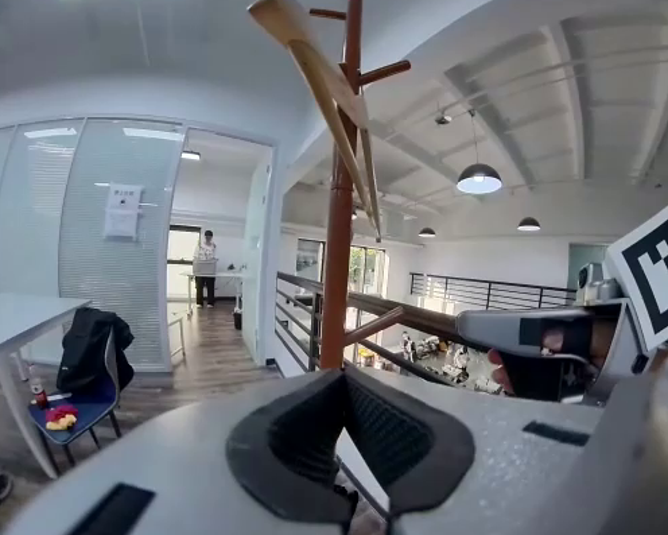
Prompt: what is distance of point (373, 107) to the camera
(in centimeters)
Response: 110.5

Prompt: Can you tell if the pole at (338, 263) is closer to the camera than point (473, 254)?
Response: Yes.

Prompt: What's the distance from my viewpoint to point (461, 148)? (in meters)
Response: 3.225

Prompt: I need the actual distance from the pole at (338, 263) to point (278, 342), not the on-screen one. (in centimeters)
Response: 233.0

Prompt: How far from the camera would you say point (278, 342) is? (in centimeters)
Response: 230.2

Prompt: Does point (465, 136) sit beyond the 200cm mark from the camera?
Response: Yes.

